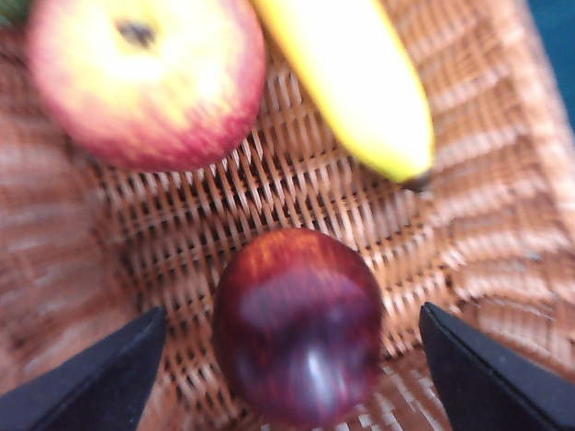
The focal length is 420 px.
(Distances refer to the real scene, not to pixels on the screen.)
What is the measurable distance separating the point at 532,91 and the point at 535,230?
4.7cm

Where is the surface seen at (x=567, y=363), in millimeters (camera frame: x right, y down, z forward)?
(98, 52, 145)

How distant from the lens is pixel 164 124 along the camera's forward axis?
11.8 centimetres

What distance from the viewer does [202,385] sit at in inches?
7.03

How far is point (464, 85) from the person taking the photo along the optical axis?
0.152 meters

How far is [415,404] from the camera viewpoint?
161 millimetres

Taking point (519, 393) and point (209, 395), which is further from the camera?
point (209, 395)

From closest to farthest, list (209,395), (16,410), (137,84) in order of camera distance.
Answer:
(16,410) < (137,84) < (209,395)

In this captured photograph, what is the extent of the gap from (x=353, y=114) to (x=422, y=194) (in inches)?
2.31

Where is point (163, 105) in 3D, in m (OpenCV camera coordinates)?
(-0.034, -0.030, 0.116)

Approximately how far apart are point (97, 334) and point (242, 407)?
6.9cm

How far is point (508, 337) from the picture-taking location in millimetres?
164

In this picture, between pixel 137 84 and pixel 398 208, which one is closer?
pixel 137 84

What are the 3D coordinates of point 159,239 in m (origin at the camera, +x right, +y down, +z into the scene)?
(-0.054, 0.010, 0.177)

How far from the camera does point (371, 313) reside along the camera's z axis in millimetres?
126

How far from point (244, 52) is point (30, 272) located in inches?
3.83

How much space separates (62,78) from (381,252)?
137 millimetres

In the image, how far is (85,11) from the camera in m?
0.113

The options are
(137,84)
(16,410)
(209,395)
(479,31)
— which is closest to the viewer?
(16,410)

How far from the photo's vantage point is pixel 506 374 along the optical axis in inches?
3.18

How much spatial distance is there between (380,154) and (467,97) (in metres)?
0.039

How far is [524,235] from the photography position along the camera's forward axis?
149mm

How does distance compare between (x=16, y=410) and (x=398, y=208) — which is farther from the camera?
(x=398, y=208)
